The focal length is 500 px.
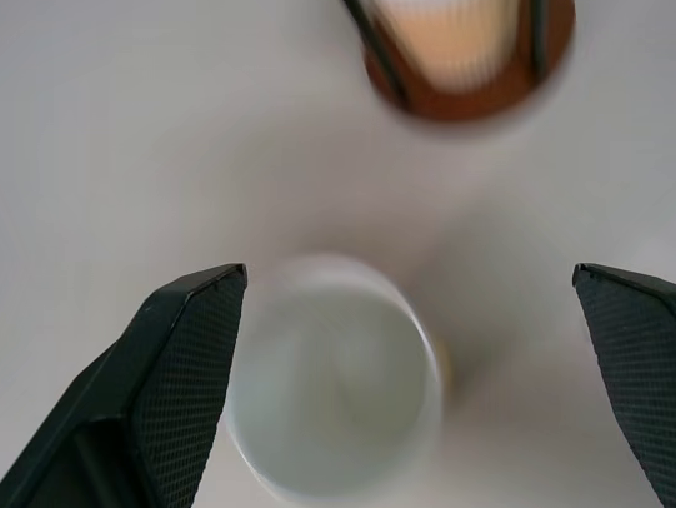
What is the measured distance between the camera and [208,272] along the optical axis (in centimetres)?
9.8

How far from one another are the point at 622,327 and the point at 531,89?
190 millimetres

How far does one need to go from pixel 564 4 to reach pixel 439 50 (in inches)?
2.99

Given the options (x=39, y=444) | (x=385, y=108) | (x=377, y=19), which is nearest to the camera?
(x=39, y=444)

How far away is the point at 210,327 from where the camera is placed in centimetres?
8.5

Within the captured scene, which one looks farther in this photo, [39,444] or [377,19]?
[377,19]

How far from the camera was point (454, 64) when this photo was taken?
0.231m

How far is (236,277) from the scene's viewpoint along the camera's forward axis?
0.101m

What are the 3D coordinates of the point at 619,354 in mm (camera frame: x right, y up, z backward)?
(50, -18, -86)

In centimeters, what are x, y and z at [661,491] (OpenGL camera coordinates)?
(5.0, -3.7, -7.4)

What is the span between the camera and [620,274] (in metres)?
0.090

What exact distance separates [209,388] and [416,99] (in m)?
0.219

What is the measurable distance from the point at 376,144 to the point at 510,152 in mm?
72

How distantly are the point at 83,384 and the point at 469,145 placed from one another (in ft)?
0.737

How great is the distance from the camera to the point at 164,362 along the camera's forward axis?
67mm

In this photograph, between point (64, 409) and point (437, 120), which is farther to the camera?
point (437, 120)

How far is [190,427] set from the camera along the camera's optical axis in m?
0.074

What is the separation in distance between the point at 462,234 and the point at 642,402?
6.75 inches

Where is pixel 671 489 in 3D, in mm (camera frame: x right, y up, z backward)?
(50, -35, -71)

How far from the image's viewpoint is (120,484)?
2.44 inches

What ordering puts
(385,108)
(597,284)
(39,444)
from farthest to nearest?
(385,108) > (597,284) > (39,444)

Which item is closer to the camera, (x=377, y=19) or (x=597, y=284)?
(x=597, y=284)

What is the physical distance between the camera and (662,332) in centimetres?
7.3
